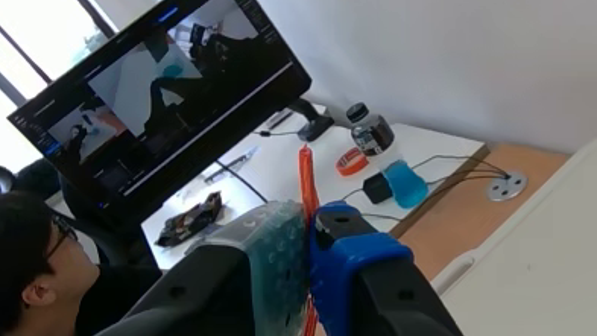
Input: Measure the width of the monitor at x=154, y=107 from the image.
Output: About 359 mm across.
